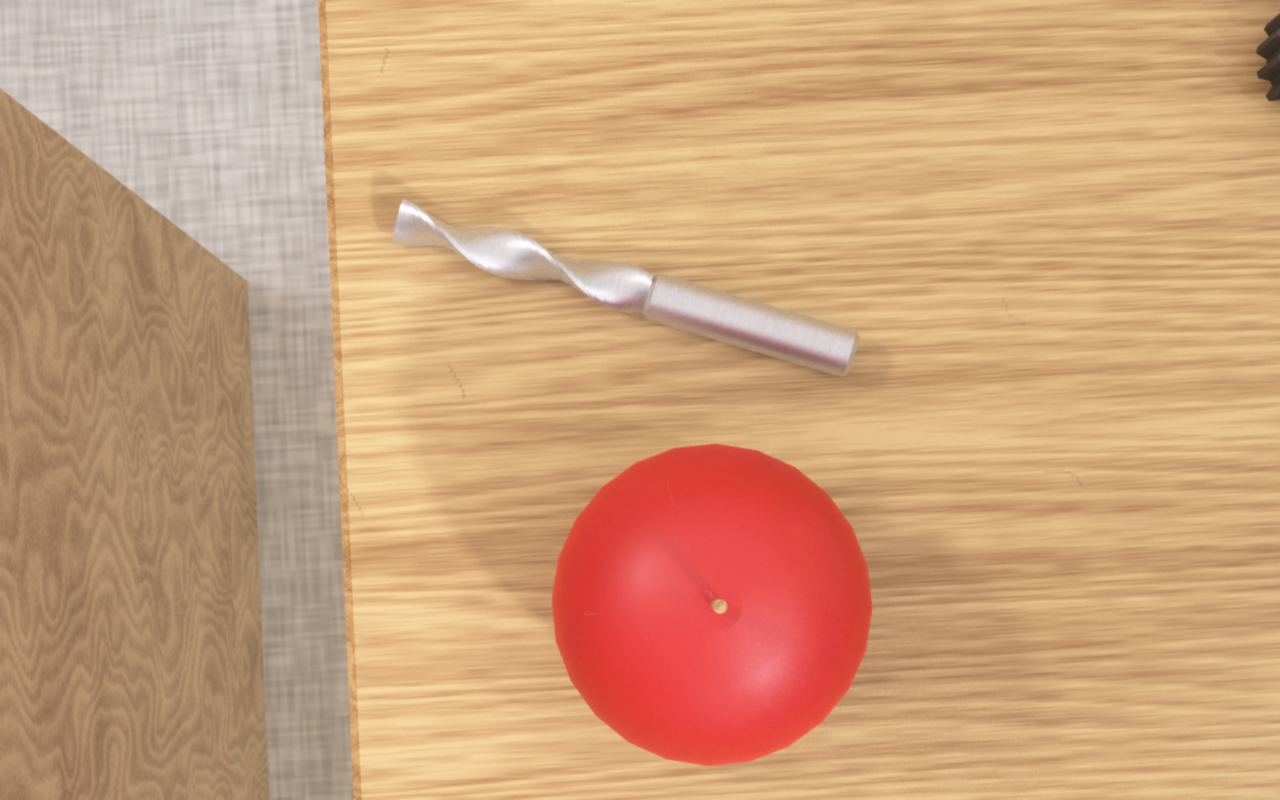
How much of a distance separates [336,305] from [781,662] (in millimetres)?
131

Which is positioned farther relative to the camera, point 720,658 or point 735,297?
point 735,297

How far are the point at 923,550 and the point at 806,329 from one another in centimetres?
5.4

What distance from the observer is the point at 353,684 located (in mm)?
447

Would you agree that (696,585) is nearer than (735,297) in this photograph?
Yes

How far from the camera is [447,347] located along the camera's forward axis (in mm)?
453

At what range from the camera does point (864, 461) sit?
17.77 inches

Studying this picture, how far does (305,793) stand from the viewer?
136.7 centimetres

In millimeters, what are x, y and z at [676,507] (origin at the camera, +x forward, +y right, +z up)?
(397, 7, -20)

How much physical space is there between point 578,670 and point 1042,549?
4.32 inches

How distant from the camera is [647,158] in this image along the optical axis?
1.497 ft

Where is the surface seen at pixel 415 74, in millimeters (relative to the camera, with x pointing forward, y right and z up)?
(457, -49, 71)

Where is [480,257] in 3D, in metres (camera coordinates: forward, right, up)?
(0.446, -0.034, 0.030)

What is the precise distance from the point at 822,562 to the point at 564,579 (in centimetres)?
5.0

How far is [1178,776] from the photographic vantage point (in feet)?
1.46

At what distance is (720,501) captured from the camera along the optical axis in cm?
39.7

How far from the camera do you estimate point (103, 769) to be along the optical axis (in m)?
0.94

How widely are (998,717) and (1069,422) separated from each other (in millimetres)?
65

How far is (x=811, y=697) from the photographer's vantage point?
0.40 m

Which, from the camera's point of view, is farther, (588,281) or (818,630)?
(588,281)
